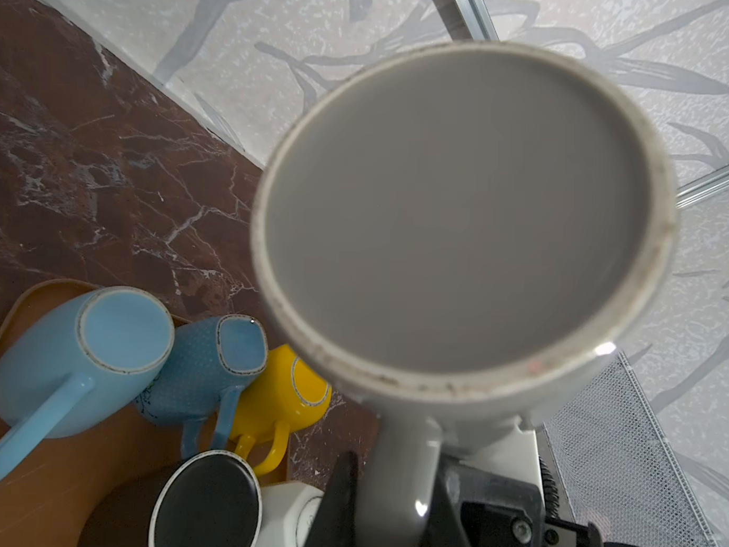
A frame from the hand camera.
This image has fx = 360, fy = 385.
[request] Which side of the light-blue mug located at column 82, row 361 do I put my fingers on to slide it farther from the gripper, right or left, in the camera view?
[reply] right
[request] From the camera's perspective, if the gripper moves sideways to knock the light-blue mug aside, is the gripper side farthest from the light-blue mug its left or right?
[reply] right
